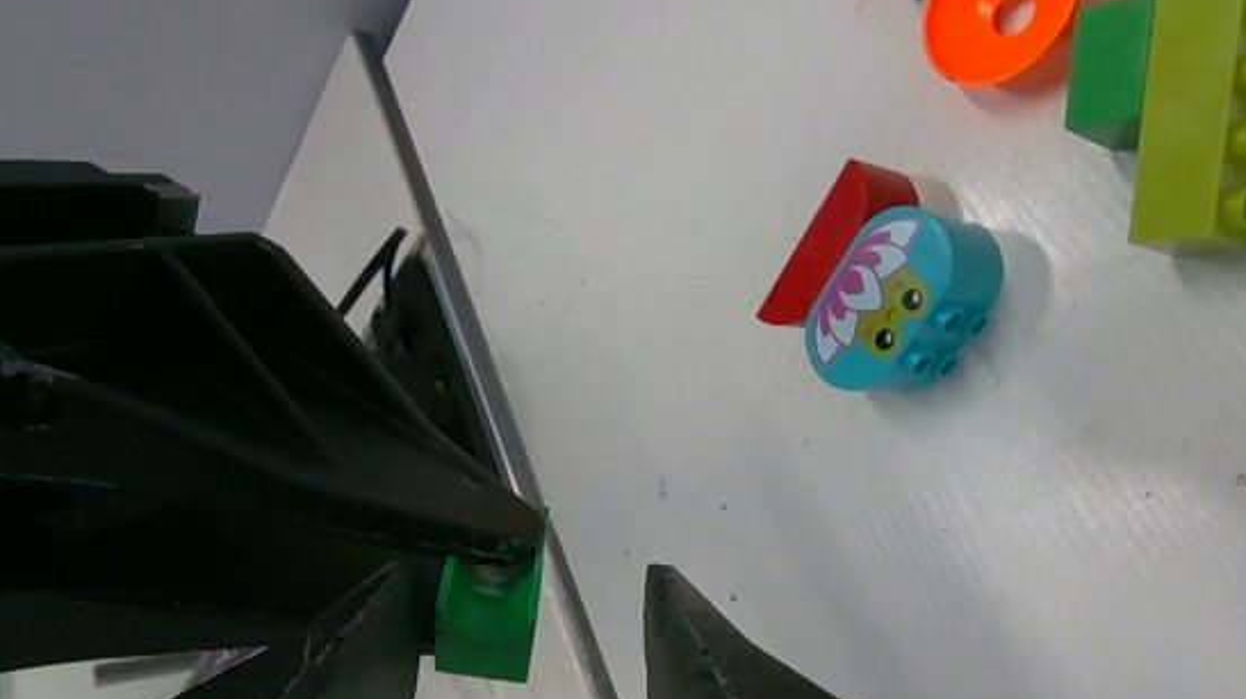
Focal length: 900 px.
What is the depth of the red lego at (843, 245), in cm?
29.3
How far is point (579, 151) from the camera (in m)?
0.456
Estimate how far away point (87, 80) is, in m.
0.616
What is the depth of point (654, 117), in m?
0.411
